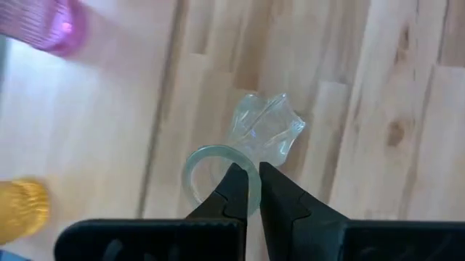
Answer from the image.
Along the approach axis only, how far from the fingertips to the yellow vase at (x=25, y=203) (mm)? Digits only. 96
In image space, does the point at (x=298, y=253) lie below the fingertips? yes
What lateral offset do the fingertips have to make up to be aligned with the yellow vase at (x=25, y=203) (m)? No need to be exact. left 0.22
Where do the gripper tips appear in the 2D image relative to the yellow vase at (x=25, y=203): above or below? above
